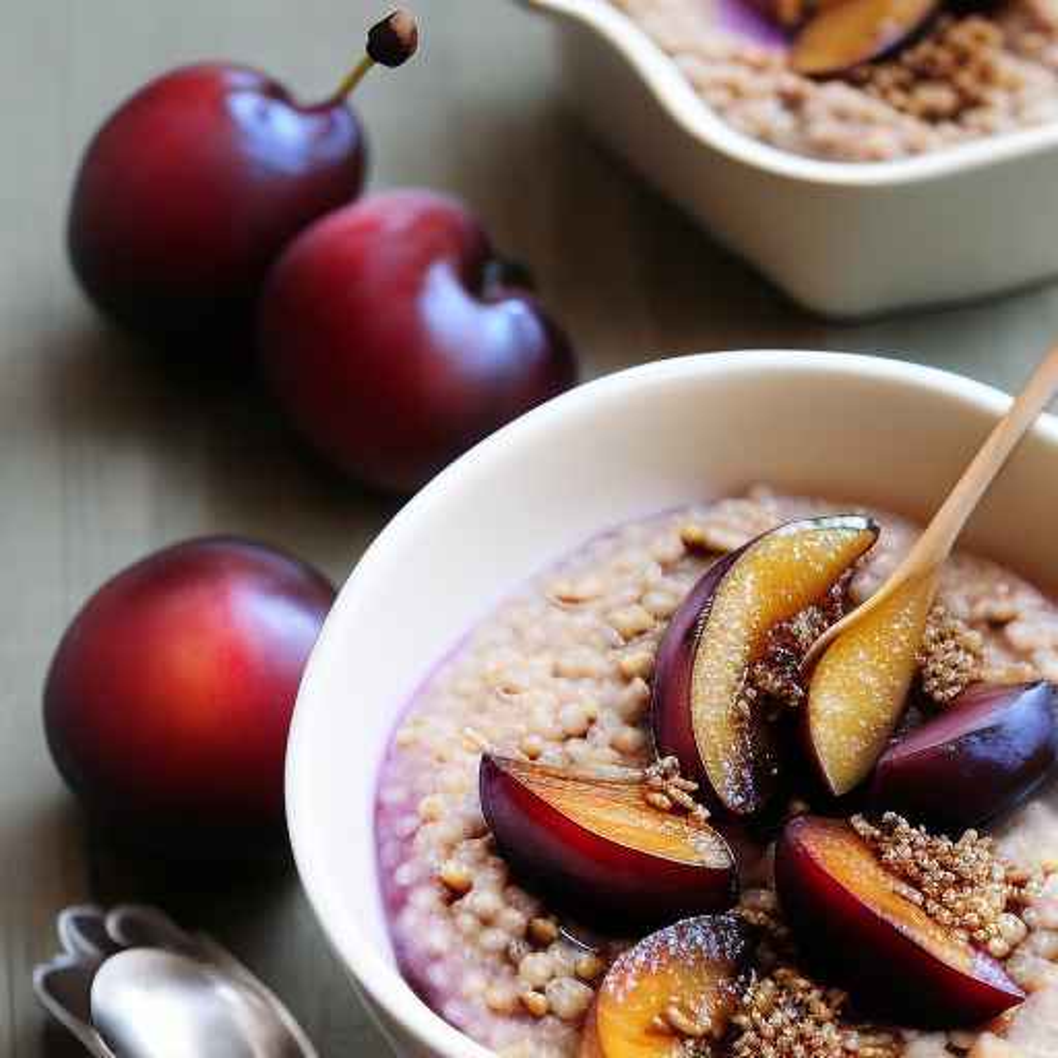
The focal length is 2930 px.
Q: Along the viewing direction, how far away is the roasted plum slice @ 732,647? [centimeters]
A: 44.8 cm
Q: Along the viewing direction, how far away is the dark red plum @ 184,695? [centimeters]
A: 51.1 cm
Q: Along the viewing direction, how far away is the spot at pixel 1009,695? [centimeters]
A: 43.8 cm
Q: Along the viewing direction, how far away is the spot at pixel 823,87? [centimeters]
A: 58.2 cm
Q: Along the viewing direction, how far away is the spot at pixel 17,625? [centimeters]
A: 57.0 cm
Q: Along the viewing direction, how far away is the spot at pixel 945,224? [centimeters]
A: 58.1 cm
